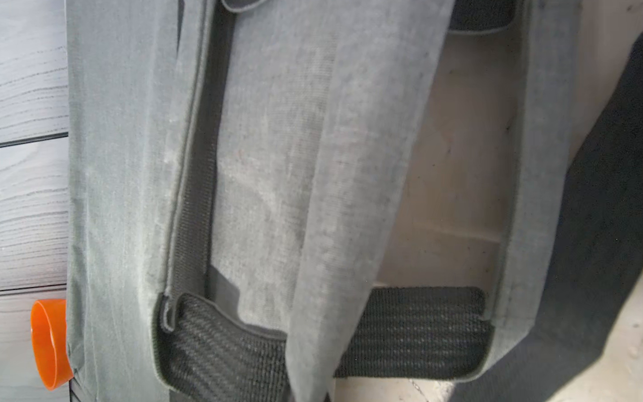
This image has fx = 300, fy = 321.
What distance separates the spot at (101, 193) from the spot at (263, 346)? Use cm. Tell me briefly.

Roughly 20.8 cm.

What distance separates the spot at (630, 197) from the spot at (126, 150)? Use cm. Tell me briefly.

Roughly 25.1 cm.

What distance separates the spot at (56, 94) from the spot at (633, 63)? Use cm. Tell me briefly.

Roughly 56.3 cm.

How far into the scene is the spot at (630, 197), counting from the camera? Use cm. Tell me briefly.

About 11.0 cm.

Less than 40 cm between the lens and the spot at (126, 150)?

yes

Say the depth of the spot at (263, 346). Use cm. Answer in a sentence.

It's 9.7 cm away.

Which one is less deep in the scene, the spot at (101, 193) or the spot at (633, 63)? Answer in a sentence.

That's the spot at (633, 63).

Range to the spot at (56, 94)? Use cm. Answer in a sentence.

It's about 40.3 cm away.

